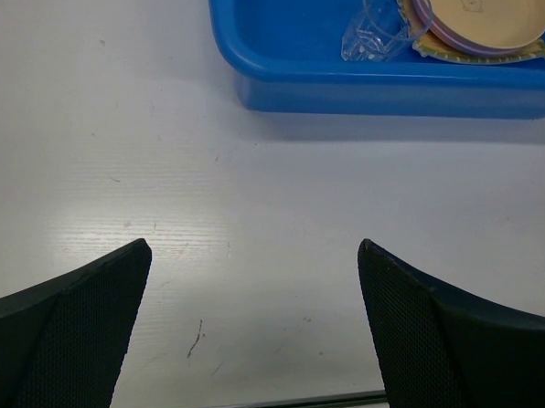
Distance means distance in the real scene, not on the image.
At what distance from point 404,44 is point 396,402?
0.462 metres

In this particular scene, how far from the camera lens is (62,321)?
3.33 inches

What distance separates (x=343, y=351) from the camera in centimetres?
40.2

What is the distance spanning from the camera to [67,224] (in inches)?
14.44

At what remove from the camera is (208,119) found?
41.8cm

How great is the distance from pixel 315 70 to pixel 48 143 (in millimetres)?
290

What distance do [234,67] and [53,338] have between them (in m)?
0.251

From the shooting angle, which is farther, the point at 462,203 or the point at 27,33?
the point at 462,203

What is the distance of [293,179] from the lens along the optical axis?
0.425 metres

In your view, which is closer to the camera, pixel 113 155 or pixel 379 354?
pixel 379 354

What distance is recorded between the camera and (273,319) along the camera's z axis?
392 mm

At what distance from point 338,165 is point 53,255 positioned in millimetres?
330

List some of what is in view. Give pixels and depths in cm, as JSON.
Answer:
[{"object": "bin", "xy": [386, 96], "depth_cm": 40.5}]

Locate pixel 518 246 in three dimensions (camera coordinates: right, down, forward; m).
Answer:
(0.325, 0.057, 0.474)

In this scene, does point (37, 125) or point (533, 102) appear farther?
point (533, 102)

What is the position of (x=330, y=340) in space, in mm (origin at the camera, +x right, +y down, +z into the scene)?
(65, 152, 401)

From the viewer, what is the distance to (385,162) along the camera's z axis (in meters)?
0.454

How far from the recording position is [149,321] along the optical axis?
0.366 m
